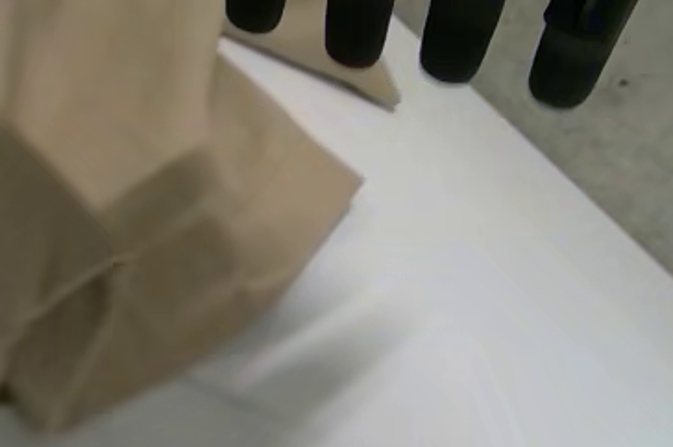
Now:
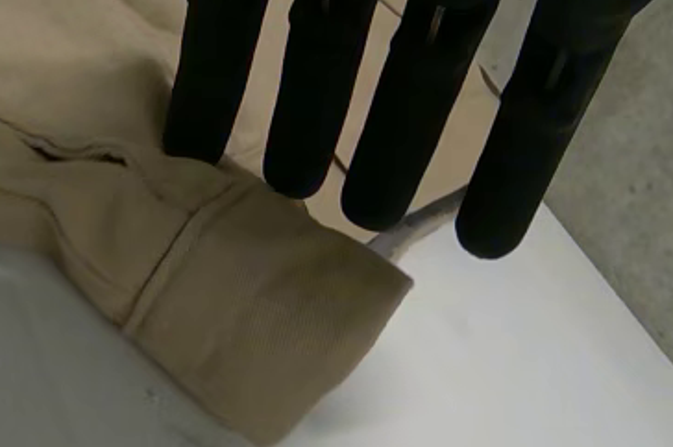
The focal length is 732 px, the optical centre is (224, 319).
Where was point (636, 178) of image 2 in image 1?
[509, 9]
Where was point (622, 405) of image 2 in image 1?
[517, 232]
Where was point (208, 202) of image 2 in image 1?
moved
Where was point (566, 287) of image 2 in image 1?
[459, 133]
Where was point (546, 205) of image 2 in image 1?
hidden
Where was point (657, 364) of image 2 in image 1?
[551, 182]
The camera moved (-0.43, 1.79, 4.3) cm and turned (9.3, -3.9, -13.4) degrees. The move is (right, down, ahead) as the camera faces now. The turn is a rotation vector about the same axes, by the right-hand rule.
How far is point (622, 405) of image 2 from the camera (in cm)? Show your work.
Match in image 1: (517, 232)
Lens distortion: small
Without the rotation = (517, 232) rotated by (-9.3, 3.9, 13.4) degrees = (575, 428)
Parallax in x = 575 − 622 = -47 px
Pixels from centre = 575 − 224 = 351 px
Depth = (focal length × move right − pixels from centre × move ahead) / parallax = (732 × (-0.43) − 351 × 4.3) / (-47) = (-314.76 − 1509.3) / (-47) = -1824.06 / (-47) = 38.8 cm
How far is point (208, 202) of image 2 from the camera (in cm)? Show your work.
Match in image 1: it moved, so can't triangulate
Depth by eye ≈ 14.8 cm
